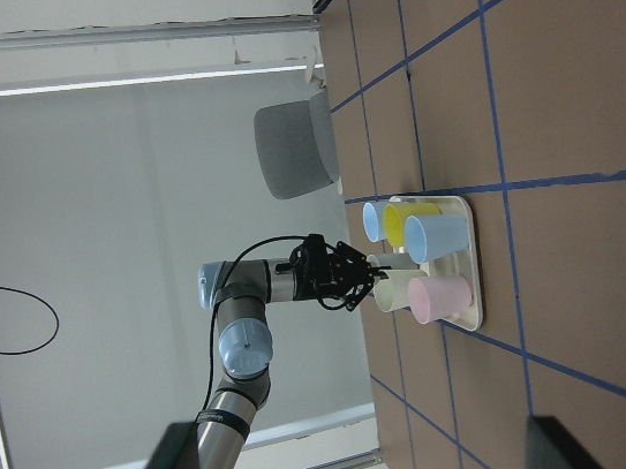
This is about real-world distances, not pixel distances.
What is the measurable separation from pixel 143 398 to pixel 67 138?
43.84 inches

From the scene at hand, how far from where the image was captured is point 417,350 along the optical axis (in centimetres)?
111.7

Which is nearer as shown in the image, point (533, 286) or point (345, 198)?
point (533, 286)

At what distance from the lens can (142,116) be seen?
2.238 metres

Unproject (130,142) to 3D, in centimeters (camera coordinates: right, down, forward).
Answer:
(-75.5, -38.3, 222.6)

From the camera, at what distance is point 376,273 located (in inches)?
36.78

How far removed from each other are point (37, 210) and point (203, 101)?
2.631 ft

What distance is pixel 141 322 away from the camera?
7.364 ft

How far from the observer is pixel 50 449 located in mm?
2160

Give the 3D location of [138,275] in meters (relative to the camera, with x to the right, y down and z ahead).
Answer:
(-0.722, 0.172, 2.228)

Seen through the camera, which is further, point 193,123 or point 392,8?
point 193,123

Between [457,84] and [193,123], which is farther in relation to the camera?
[193,123]

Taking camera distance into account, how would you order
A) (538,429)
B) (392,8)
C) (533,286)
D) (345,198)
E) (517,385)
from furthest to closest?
(345,198) > (392,8) > (517,385) > (533,286) > (538,429)

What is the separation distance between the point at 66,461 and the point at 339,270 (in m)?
1.855

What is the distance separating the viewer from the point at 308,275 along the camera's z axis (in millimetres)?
861

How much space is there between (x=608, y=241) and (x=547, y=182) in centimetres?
11.1

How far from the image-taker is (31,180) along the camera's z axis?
7.055ft

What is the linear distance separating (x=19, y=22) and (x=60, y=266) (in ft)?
3.316

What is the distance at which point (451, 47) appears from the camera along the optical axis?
0.797 metres

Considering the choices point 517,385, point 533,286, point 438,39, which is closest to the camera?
point 533,286

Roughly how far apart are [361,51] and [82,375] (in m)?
1.774

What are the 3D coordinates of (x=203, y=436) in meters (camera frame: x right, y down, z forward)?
(-0.151, 0.279, 0.740)

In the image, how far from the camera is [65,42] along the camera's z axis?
1.259 metres
